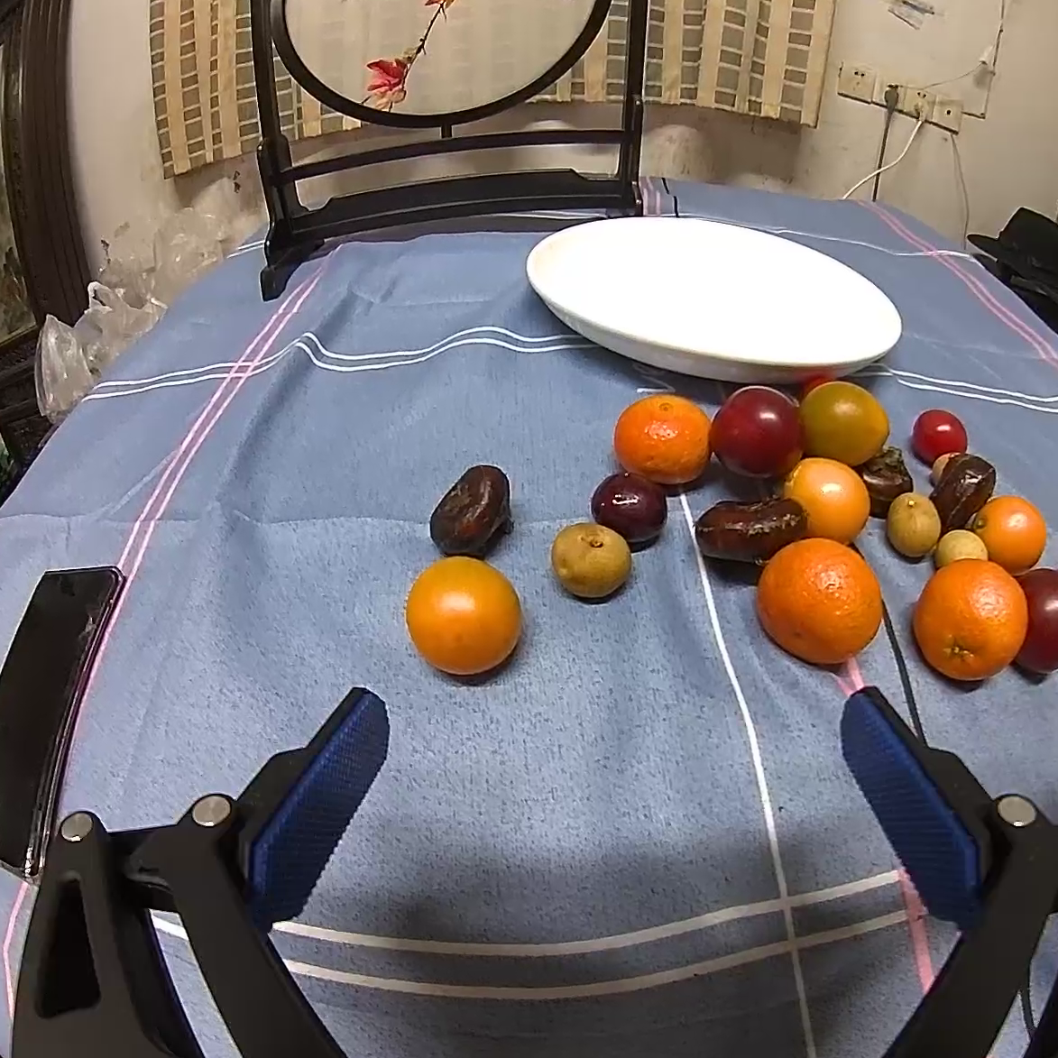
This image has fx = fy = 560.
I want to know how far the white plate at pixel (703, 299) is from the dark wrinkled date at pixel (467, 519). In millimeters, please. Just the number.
266
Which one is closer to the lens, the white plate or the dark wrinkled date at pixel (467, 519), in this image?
dark wrinkled date
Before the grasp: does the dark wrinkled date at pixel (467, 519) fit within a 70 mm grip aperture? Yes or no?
yes
